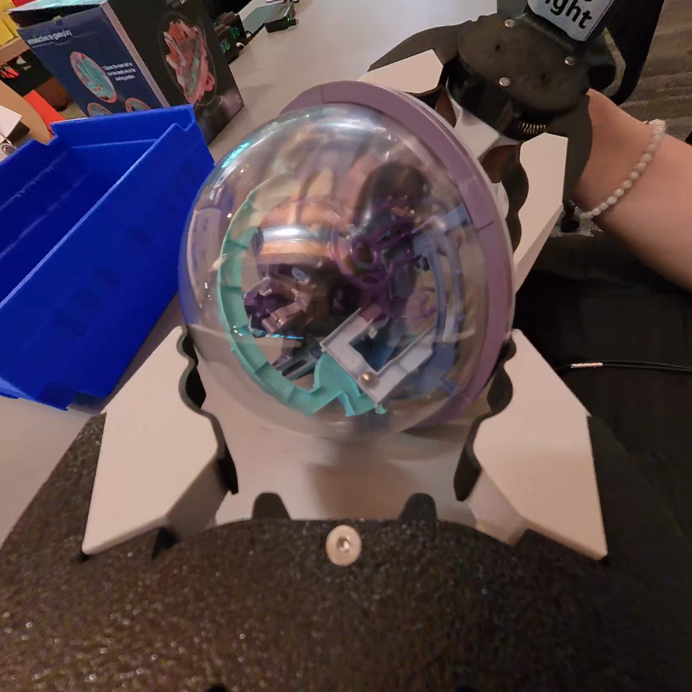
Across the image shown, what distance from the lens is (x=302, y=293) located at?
0.107m

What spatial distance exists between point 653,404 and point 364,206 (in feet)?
0.913

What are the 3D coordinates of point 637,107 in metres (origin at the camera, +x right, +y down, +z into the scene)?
(1.465, -1.197, 1.459)

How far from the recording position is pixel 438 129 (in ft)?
0.309

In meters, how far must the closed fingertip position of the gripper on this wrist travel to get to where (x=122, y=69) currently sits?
0.496

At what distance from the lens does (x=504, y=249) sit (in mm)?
98

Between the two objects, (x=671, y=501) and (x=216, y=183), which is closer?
(x=216, y=183)

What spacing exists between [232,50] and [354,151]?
89.5 centimetres

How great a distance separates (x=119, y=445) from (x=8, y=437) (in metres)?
0.309

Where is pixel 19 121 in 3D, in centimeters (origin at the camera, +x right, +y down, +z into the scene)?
(-36.6, -25.2, 32.6)

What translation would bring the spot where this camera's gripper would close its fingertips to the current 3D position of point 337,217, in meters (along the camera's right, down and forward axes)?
(-0.003, -0.031, -0.049)

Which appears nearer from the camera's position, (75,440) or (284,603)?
(284,603)

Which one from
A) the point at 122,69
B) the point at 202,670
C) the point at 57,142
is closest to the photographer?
the point at 202,670

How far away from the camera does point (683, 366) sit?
0.230 meters

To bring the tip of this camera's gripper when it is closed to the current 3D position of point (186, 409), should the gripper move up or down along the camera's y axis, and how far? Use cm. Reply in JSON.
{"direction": "down", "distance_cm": 3.2}

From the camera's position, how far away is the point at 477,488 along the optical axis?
0.221 ft

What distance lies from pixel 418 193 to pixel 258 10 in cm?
127.9

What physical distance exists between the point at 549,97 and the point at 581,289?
202 mm

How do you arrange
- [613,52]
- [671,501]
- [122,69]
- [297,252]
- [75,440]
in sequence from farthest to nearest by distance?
[613,52]
[122,69]
[671,501]
[297,252]
[75,440]

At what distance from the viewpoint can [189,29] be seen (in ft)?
1.343

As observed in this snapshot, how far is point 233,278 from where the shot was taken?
111 millimetres

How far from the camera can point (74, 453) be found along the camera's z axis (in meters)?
0.069

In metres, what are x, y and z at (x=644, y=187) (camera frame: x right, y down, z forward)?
(0.220, -0.117, 0.214)

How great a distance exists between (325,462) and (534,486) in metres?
0.150

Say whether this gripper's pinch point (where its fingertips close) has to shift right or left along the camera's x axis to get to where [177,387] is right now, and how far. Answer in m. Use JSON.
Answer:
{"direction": "left", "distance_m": 0.052}

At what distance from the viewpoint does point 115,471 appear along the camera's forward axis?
0.066m
